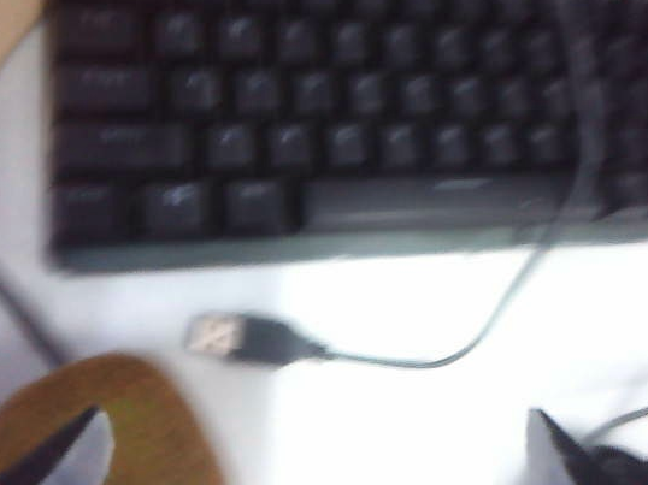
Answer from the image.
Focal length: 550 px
[INFO] forward distance from the fingertips along the approach axis to the loose USB plug located at column 240, row 338 (metres): 0.07
[INFO] lateral correction for the loose USB plug located at column 240, row 338: left
